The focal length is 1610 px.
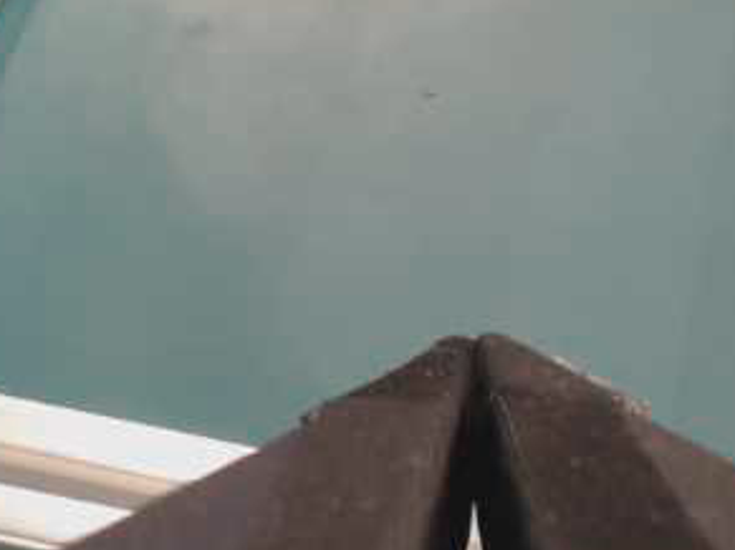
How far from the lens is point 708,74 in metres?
0.41

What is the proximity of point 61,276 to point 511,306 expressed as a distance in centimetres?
10.1

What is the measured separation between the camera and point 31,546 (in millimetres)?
294

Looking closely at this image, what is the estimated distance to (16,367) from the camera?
1.135 feet

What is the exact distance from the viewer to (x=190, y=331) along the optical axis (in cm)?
35.3

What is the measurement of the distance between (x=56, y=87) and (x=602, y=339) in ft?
0.48

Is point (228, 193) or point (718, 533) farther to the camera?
point (228, 193)

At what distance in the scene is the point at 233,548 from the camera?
86 millimetres

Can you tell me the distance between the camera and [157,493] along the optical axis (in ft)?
1.01

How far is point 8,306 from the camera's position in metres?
0.35

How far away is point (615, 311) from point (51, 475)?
131 mm

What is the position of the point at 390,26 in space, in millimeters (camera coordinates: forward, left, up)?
(411, -6, 63)

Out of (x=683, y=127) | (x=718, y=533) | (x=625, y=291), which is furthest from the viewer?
(x=683, y=127)

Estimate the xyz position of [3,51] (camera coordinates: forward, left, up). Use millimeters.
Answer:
(399, 89, 55)

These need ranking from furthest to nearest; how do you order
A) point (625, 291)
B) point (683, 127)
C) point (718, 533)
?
point (683, 127), point (625, 291), point (718, 533)

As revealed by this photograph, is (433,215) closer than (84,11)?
Yes

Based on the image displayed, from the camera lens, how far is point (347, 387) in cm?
34.8

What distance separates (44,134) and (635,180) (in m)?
0.14

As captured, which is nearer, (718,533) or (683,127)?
(718,533)

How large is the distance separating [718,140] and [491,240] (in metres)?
0.07

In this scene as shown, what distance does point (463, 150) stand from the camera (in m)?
0.39

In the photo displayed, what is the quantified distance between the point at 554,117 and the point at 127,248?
10.9 cm

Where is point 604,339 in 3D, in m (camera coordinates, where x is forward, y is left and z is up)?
(0.357, -0.053, -0.014)
